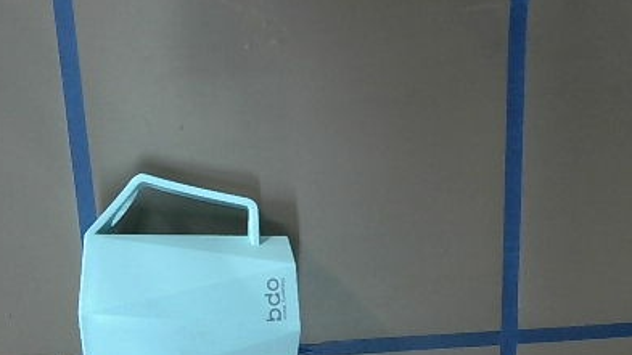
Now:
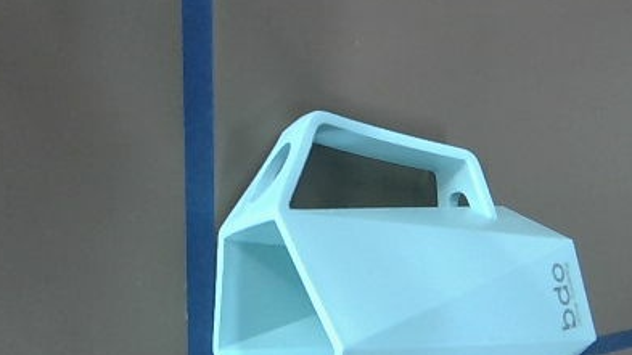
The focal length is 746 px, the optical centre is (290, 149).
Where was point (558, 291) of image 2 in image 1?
[269, 296]
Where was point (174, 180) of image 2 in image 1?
[70, 210]
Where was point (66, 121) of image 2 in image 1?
[6, 176]
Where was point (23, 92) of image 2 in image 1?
out of view
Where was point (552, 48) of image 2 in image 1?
[342, 126]
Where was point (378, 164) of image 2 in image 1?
[206, 204]
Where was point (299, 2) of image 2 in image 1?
[140, 106]
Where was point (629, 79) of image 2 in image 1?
[421, 146]
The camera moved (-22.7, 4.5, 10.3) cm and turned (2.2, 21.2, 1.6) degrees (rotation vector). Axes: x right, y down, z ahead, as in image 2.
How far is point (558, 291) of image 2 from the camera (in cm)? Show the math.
Match in image 1: (269, 296)
Lens distortion: small
Corrected for the turn = (269, 296) rotated by (-2.2, -21.2, -1.6) degrees = (-20, 345)
Shift in x = -20 - 558 = -578 px
Pixels from centre = -20 - 290 = -310 px
Depth = (focal length * move right - pixels from centre * move ahead) / shift = (746 * (-22.7) - (-310) * 10.3) / (-578) = (-16934.2 - (-3193)) / (-578) = -13741.2 / (-578) = 23.8 cm
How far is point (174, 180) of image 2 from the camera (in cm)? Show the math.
Match in image 1: (70, 210)
Lens distortion: small
Corrected for the turn = (70, 210) rotated by (-2.2, -21.2, -1.6) degrees = (-284, 267)
Shift in x = -284 - 174 = -458 px
Pixels from centre = -284 - 290 = -574 px
Depth = (focal length * move right - pixels from centre * move ahead) / shift = (746 * (-22.7) - (-574) * 10.3) / (-458) = (-16934.2 - (-5912.2)) / (-458) = -11022 / (-458) = 24.1 cm
